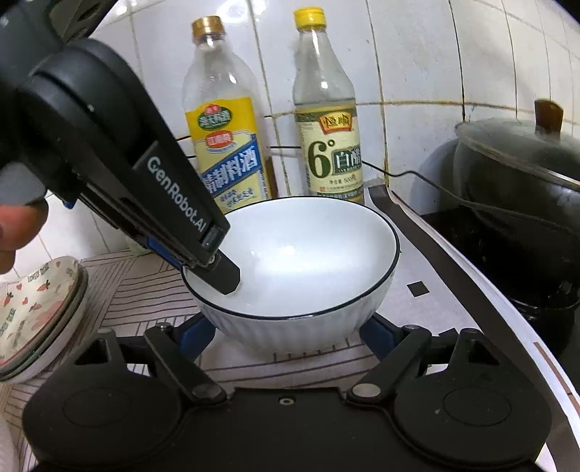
Prompt: is the spot at column 284, row 444 more distant from the lens than the spot at column 365, row 90
Yes or no?
Response: No.

Prompt: How far does the spot at column 253, row 129 lie from the point of view of this shot? In m, please. A rough figure will do. Number only.
Response: 0.24

Prompt: Give the depth of the spot at column 491, row 340 relative to the camera. In m, please. A rough figure will do. Number only.
Response: 0.14

Prompt: How much more distant than the spot at column 199, row 101 is the spot at column 283, row 110? In m, please. A rough figure will do. Number only.
Response: 0.08

Prompt: how far away is the spot at column 254, row 36 from the spot at column 253, row 129
In m, please. A rough figure will do. Number only.
Response: 0.14

Prompt: What's the depth to the spot at column 254, row 36? In m, please. A rough figure will do. Number only.
Response: 0.25

